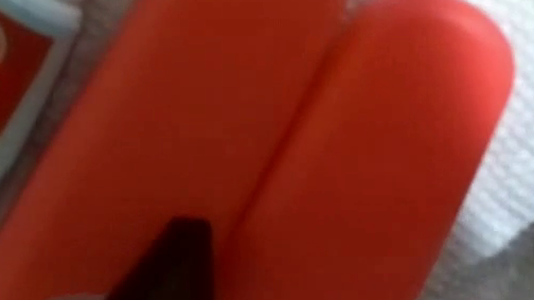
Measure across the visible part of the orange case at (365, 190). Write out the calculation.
True size ≈ 3.8 cm
Edge pixels: (280, 147), (449, 233)
Size in pixels = √((449 - 280)² + (233 - 147)²) = 190 px
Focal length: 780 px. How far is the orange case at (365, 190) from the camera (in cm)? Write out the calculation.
Distance = focal length × true size / size in pixels = 780 × 3.8 / 190 = 15.6 cm
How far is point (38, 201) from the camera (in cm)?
14.9
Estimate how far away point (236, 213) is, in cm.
15.4
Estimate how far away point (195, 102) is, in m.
0.148
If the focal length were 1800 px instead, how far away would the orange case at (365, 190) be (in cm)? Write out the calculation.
Distance = focal length × true size / size in pixels = 1800 × 3.8 / 190 = 36.0 cm
